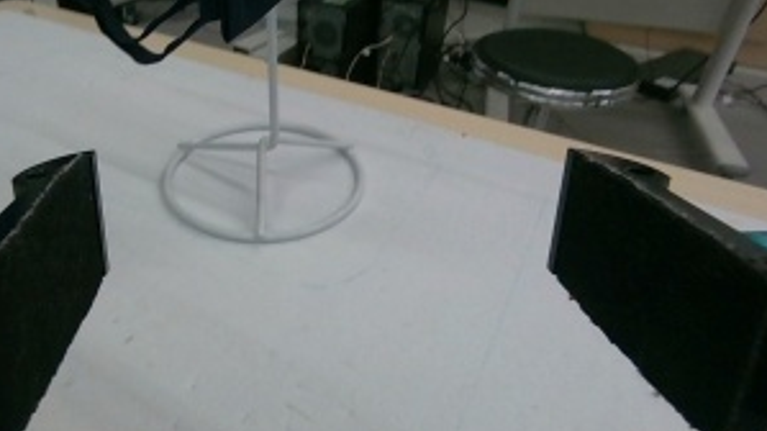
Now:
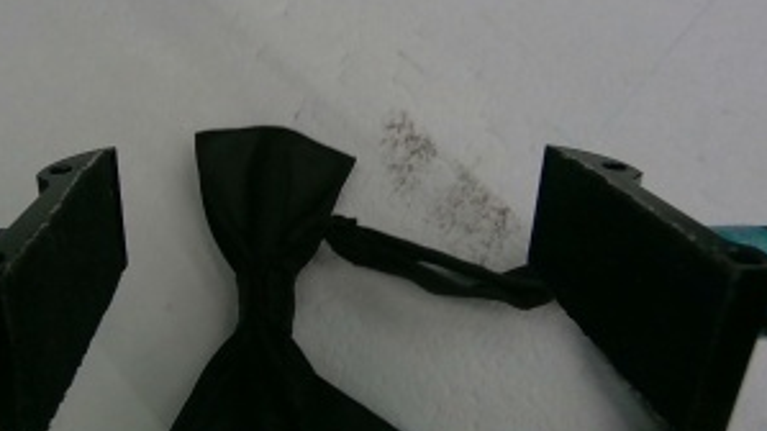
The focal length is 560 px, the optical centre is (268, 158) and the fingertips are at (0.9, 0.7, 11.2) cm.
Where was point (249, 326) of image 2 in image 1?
out of view
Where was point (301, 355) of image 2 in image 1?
out of view
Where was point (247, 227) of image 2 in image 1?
out of view
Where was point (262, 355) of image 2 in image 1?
out of view
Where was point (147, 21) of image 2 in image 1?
[79, 414]
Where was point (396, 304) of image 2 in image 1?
out of view
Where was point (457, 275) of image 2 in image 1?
out of view
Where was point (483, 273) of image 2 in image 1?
out of view
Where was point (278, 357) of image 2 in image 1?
out of view
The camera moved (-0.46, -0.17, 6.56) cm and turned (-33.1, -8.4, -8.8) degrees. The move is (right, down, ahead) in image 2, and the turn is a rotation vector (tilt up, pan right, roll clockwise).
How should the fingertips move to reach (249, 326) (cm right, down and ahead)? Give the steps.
Same point in image 1: out of view, so can't triangulate
Depth by eye ≈ 14.5 cm
Right of the camera = (x - centre x) × depth / focal length = (249 - 268) × 14.5 / 560 = -0.5 cm
Down from the camera = (y - centre y) × depth / focal length = (326 - 158) × 14.5 / 560 = 4.3 cm
From the fingertips = (right, down, depth) - fingertips = (-0.5, 4.3, 14.5) - (0.9, 0.7, 11.2) = (-1.4, 3.6, 3.3) cm
Between the fingers? no
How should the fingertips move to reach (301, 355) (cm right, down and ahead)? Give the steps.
Same point in image 1: out of view, so can't triangulate
Depth by eye ≈ 14.5 cm
Right of the camera = (x - centre x) × depth / focal length = (301 - 268) × 14.5 / 560 = 0.9 cm
Down from the camera = (y - centre y) × depth / focal length = (355 - 158) × 14.5 / 560 = 5.1 cm
From the fingertips = (right, down, depth) - fingertips = (0.9, 5.1, 14.5) - (0.9, 0.7, 11.2) = (0.0, 4.4, 3.3) cm
Between the fingers? no
